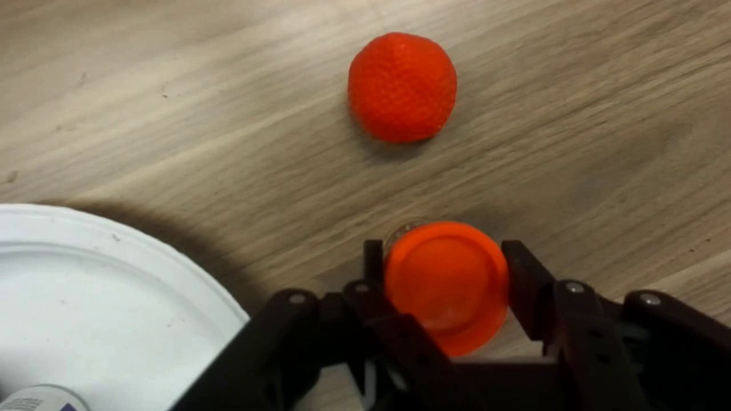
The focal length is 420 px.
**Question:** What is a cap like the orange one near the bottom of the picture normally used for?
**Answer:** Closing a container

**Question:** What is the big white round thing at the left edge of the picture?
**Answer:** It is a white plate.

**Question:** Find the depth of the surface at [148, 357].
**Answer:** ~20.8 cm

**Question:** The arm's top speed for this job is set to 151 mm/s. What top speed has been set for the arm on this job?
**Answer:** 151 mm/s

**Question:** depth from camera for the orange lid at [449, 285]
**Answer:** ~15.6 cm

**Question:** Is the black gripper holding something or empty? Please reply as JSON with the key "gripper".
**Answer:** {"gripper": "holding something"}

